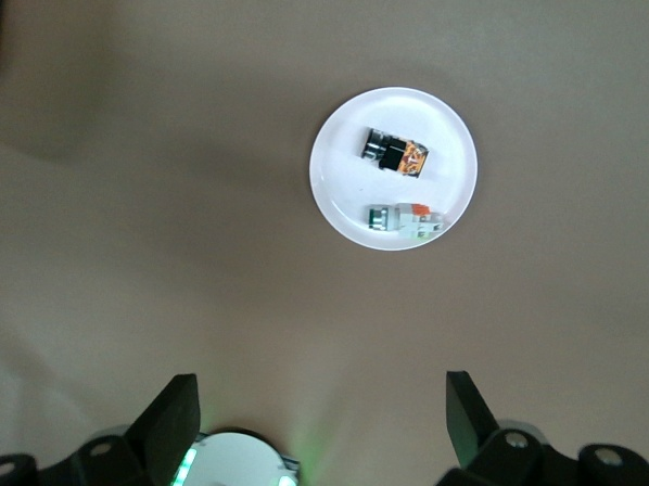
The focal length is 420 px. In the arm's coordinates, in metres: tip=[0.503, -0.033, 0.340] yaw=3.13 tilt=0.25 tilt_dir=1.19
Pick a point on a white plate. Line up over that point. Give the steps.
White plate: pixel (348, 182)
Going straight down, the gripper lands at: (363, 177)
Gap right in the picture ≈ -0.017 m
Gap up in the picture ≈ -0.006 m
Picture right, in the arm's axes = (cos(yaw), sin(yaw)) = (cos(3.13), sin(3.13)) = (-1.000, 0.012)
Picture up, in the arm's axes = (-sin(yaw), cos(yaw)) = (-0.012, -1.000)
Move = gap right * picture right + gap up * picture up = -0.017 * (-1.000, 0.012) + (-0.006) * (-0.012, -1.000) = (0.017, 0.006) m
New position = tip + move = (0.503, -0.033) + (0.017, 0.006) = (0.520, -0.027) m
Length of the move = sqrt(0.017^2 + 0.006^2) = 0.018 m
Lined up to begin with (within 0.02 m)? 0.018 < 0.02, so yes
